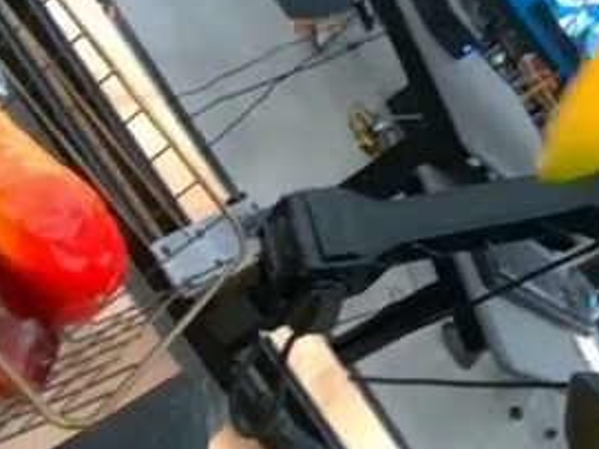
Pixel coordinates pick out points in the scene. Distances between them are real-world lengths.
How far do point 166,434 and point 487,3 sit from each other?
122.2cm

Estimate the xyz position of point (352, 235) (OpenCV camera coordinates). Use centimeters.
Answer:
(3.9, 0.9, 52.6)

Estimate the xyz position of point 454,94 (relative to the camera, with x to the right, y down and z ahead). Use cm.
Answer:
(25.2, -21.0, 118.3)

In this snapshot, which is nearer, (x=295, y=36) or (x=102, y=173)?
(x=102, y=173)

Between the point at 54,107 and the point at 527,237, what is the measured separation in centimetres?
38.7

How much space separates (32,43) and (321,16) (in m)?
3.625

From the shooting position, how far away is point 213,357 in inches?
22.27

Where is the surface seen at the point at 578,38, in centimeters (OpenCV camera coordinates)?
(49.3, -32.7, 128.3)

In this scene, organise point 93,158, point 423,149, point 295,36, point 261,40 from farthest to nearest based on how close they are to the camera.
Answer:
point 295,36 > point 261,40 > point 423,149 > point 93,158

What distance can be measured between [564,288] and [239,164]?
1490 millimetres

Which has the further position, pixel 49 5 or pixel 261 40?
pixel 261 40

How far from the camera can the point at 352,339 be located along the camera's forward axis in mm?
1702

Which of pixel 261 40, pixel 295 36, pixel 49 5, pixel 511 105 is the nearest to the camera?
pixel 49 5

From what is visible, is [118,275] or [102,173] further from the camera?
[102,173]

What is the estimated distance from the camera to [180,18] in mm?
2813

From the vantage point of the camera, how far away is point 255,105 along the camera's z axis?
2.898m

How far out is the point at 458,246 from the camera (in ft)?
1.839

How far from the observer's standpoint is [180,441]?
0.092 metres

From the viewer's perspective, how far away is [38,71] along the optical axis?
58.0 cm

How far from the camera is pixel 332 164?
318.6cm

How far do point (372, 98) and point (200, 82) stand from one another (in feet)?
5.137

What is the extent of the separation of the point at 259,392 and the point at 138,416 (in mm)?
493

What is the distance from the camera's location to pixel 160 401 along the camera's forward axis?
9.4 cm
